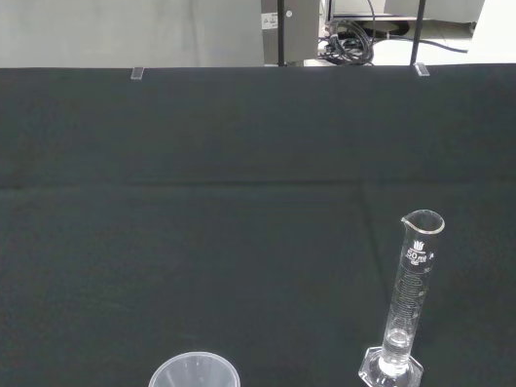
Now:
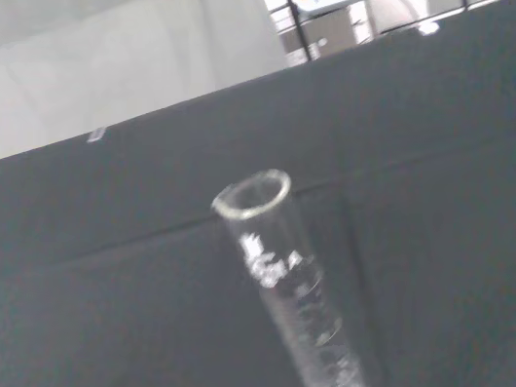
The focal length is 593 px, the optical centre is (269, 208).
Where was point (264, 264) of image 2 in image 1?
[417, 254]
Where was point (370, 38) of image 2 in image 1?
[326, 21]
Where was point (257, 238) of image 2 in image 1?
[423, 243]
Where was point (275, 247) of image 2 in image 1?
[427, 249]
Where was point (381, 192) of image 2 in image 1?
[388, 197]
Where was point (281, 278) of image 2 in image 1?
[422, 262]
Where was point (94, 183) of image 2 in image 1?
[150, 120]
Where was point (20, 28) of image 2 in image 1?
out of view
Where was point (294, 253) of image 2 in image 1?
[432, 253]
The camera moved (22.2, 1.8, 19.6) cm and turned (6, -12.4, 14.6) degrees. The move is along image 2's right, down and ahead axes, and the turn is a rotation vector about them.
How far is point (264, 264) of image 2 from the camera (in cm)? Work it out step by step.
Match in image 1: (417, 254)
Lens distortion: small
Corrected for the turn = (417, 254) rotated by (-6, 12.4, -14.6) degrees = (581, 263)
Disparity in x = 581 - 264 = 317 px
Pixels from centre = 581 - 269 = 312 px
Depth = (focal length * move right - pixels from centre * move ahead) / disparity = (593 * 22.2 - 312 * 19.6) / 317 = (13164.6 - 6115.2) / 317 = 7049.4 / 317 = 22.2 cm
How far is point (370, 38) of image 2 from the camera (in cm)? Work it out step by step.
Match in image 1: (326, 21)
Lens distortion: small
Corrected for the turn = (326, 21) rotated by (-6, 12.4, -14.6) degrees = (413, 57)
Disparity in x = 413 - 370 = 43 px
Pixels from centre = 413 - 269 = 144 px
Depth = (focal length * move right - pixels from centre * move ahead) / disparity = (593 * 22.2 - 144 * 19.6) / 43 = (13164.6 - 2822.4) / 43 = 10342.2 / 43 = 240.5 cm
